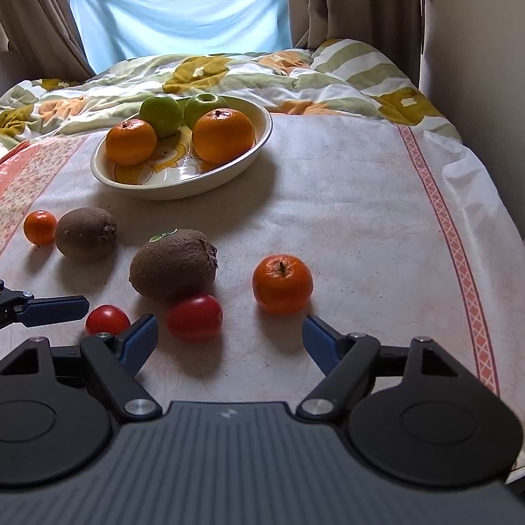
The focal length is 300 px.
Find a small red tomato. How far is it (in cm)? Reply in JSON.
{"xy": [195, 320], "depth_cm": 17.6}
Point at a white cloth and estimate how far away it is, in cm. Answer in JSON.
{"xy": [334, 192], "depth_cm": 26.2}
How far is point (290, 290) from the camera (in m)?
0.177
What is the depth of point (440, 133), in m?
0.532
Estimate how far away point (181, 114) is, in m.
0.343
